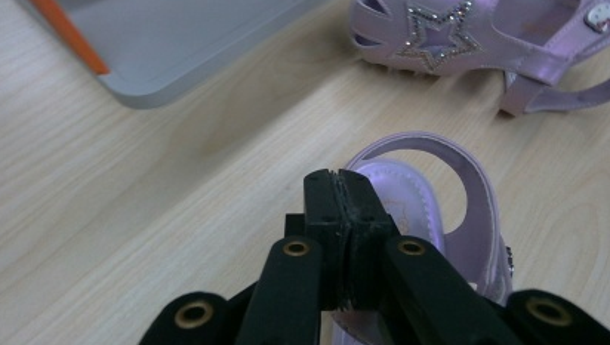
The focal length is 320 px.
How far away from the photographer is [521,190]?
0.611 ft

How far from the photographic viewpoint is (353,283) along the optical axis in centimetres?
8.1

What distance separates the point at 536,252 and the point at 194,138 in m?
0.196

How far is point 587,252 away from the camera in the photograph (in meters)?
0.172

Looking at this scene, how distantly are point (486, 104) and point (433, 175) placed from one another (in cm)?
7.3

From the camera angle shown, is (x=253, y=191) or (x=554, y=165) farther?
(x=554, y=165)

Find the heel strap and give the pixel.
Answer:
[440, 153]

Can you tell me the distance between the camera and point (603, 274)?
167mm

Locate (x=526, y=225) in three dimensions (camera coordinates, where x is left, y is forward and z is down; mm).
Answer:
(-123, 176, 30)

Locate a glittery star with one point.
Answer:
(440, 31)

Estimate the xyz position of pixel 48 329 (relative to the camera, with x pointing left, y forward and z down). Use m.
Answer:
(0.107, 0.133, 0.065)

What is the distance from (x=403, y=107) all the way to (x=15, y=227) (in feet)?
0.710

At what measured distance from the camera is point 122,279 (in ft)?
0.474

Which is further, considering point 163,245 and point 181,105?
point 181,105

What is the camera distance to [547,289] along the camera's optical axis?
16.1 centimetres

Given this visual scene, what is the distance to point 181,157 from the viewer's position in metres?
0.175

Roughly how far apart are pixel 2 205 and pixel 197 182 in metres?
0.091

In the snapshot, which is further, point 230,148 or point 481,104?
point 481,104

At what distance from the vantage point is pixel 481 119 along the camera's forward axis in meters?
0.207
